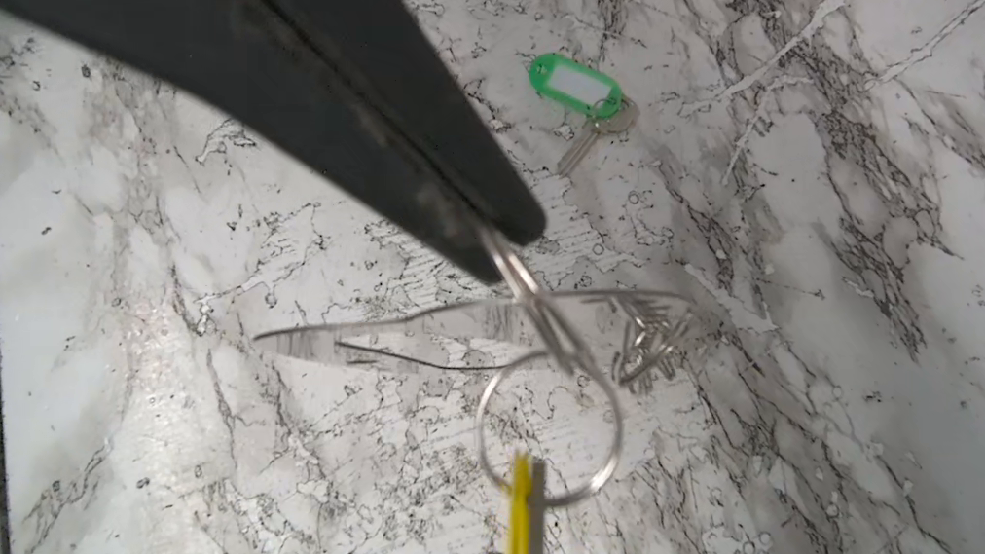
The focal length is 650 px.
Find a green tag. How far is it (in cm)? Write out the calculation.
Pixel: (555, 74)
Opposite edges: (528, 67), (620, 105)
Size in the image = √((620 − 528)² + (105 − 67)²) = 100 px
Actual size ≈ 5.0 cm
Distance = focal length × actual size / size in the image = 650 × 5.0 / 100 = 32.5 cm
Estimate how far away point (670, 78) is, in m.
0.338
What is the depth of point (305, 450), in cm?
26.8
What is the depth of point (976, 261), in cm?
31.9
